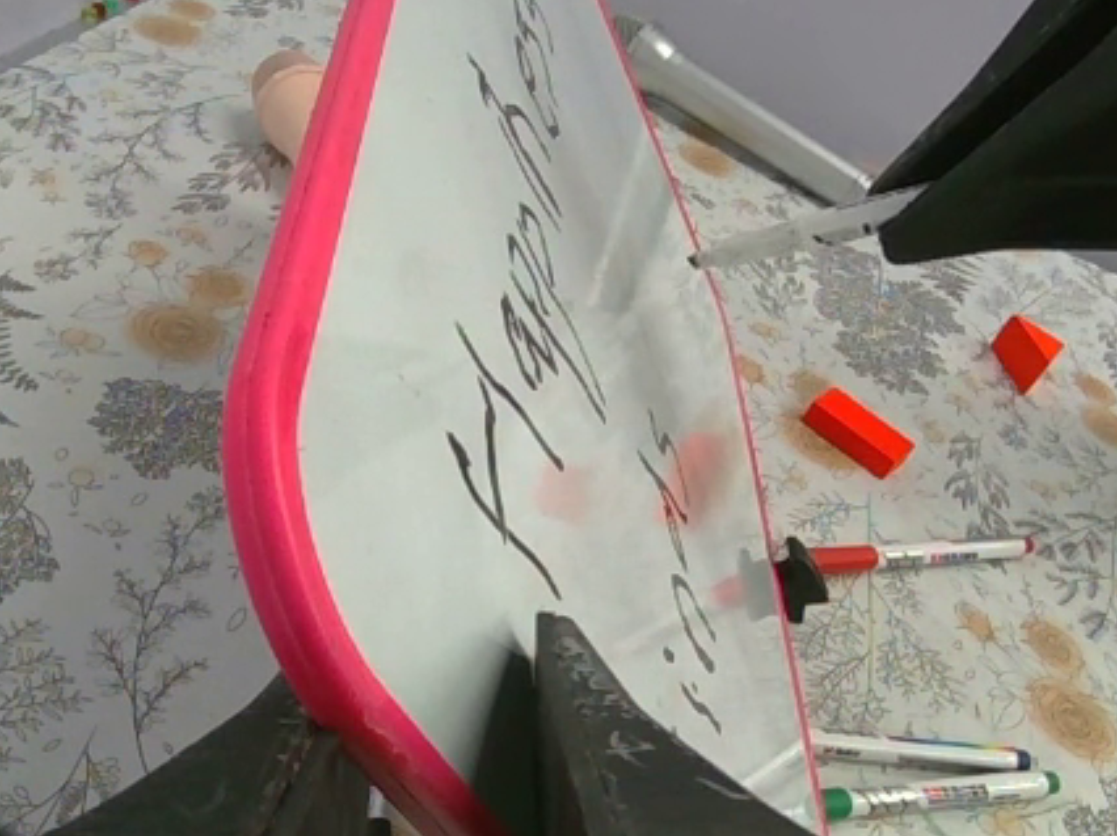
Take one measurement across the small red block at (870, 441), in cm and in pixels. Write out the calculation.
Physical size: about 5.1 cm
Endpoints: (815, 402), (901, 463)
Apparent size = sqrt((901 - 815)^2 + (463 - 402)^2) = 105 px
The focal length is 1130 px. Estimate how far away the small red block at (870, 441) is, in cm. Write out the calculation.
Depth = focal length * physical size / apparent size = 1130 * 5.1 / 105 = 54.9 cm
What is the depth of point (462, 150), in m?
0.19
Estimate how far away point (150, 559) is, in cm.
39.2
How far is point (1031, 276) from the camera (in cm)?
77.8
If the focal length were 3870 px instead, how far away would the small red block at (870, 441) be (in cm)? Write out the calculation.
Depth = focal length * physical size / apparent size = 3870 * 5.1 / 105 = 188.0 cm
